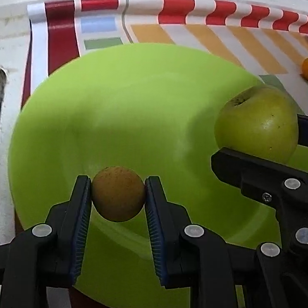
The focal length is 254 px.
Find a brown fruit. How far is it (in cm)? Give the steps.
Pixel: (118, 193)
Edge pixels: (118, 166), (118, 222)
Span in pixels = 222 - 166 = 56 px
Physical span ≈ 2.6 cm
Depth = focal length · physical span / span in pixels = 254 · 2.6 / 56 = 11.8 cm
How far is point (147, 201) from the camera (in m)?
0.108
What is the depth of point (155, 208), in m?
0.092
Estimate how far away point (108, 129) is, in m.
0.180
